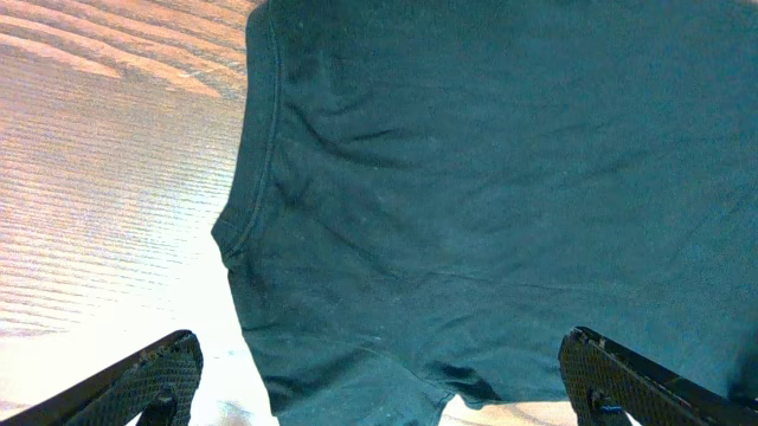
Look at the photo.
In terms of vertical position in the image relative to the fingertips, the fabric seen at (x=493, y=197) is further up.
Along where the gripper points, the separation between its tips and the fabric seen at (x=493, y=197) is 8.4 in.
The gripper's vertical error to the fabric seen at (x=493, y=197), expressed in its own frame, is 2.0 in down.
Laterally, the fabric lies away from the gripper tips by 3.5 in to the right.
